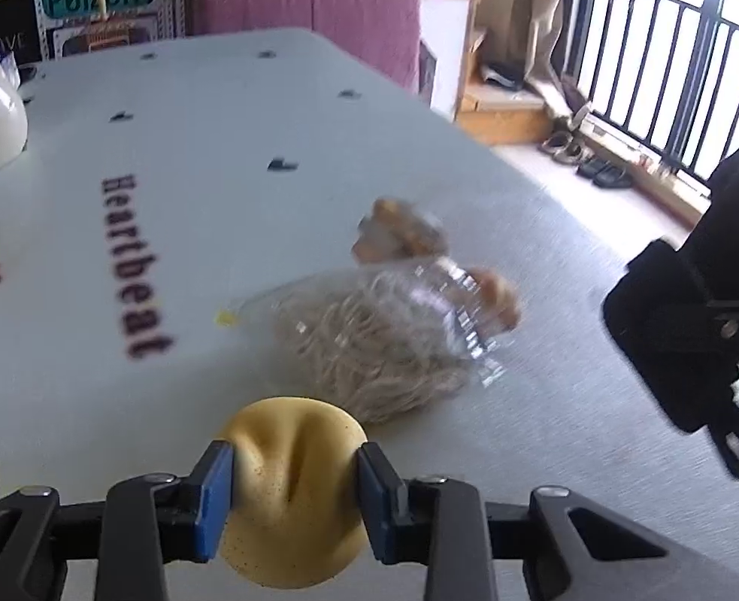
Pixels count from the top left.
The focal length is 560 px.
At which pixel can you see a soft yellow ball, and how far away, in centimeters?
294,494, 13.3 centimetres
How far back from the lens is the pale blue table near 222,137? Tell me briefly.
Looks like 49.7 centimetres.
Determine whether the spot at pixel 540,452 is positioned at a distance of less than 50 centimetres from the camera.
Yes.
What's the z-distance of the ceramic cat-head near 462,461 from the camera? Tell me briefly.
I'd need a view that shows the ceramic cat-head, and this one doesn't.
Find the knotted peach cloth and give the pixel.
I can't see the knotted peach cloth here.
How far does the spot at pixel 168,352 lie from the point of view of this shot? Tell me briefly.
Roughly 27.9 centimetres from the viewpoint.
